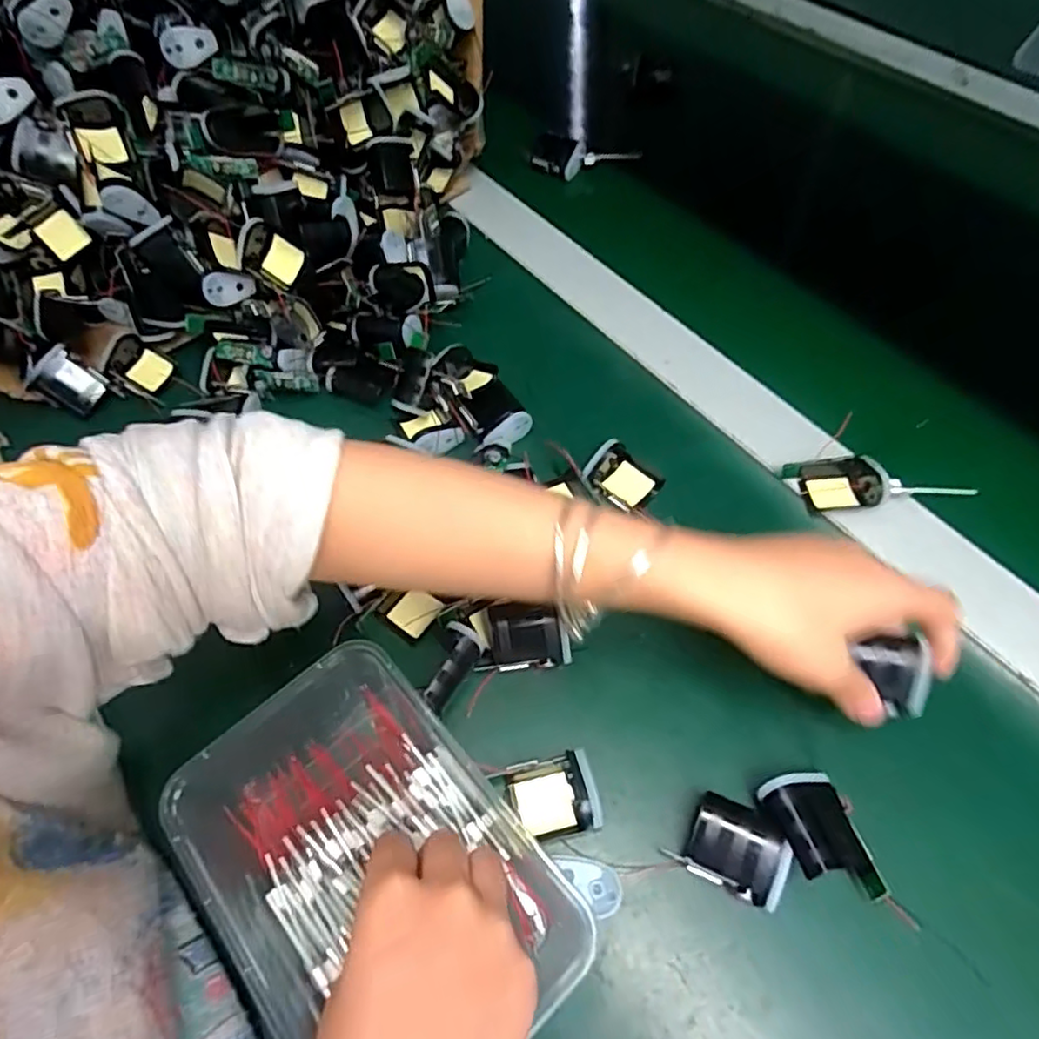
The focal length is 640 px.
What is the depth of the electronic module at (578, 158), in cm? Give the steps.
Endpoints: (537, 137), (639, 158)
Physical span ≈ 9.5 cm
Span in pixels = √((639 - 537)² + (158 - 137)²) = 104 px
Depth = focal length × physical span / span in pixels = 640 × 9.5 / 104 = 58.5 cm
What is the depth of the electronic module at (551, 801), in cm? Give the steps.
Endpoints: (491, 783), (587, 758)
Physical span ≈ 4.7 cm
Span in pixels = √((587 - 491)² + (783 - 758)²) = 99 px
Depth = focal length × physical span / span in pixels = 640 × 4.7 / 99 = 30.4 cm
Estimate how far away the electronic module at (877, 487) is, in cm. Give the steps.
Endpoints: (807, 507), (977, 489)
Physical span ≈ 10.3 cm
Span in pixels = √((977 - 807)² + (507 - 489)²) = 171 px
Depth = focal length × physical span / span in pixels = 640 × 10.3 / 171 = 38.5 cm
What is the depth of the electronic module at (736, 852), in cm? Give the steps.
Endpoints: (690, 823), (788, 876)
Physical span ≈ 5.1 cm
Span in pixels = √((788 - 690)² + (876 - 823)²) = 111 px
Depth = focal length × physical span / span in pixels = 640 × 5.1 / 111 = 29.4 cm
